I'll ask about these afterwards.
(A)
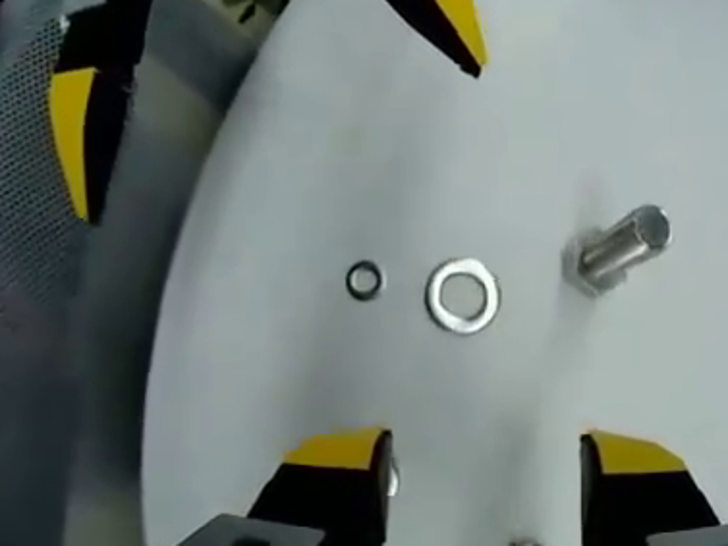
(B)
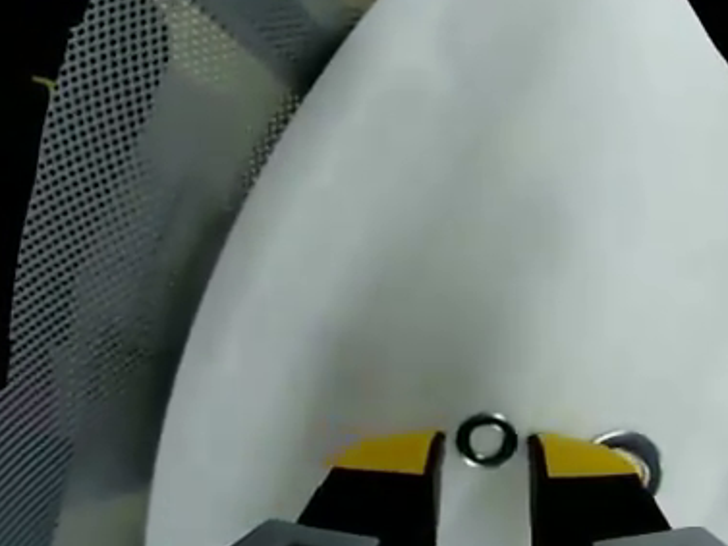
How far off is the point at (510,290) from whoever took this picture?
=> roughly 12.1cm
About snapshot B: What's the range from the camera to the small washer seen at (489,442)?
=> roughly 11.7cm
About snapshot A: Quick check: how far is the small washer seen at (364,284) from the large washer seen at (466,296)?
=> roughly 4.9cm
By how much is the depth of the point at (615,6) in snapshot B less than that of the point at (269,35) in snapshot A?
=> 11.8cm
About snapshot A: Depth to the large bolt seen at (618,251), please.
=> roughly 13.3cm
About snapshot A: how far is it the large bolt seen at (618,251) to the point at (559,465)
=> roughly 10.7cm
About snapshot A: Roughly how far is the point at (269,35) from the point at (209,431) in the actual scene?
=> roughly 24.3cm
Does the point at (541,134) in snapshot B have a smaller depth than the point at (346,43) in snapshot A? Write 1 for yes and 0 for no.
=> 1
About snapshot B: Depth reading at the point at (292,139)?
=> roughly 15.0cm
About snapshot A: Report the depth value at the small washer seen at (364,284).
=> roughly 19.6cm
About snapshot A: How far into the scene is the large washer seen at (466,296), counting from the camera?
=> roughly 18.6cm
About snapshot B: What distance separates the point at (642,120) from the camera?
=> roughly 11.5cm
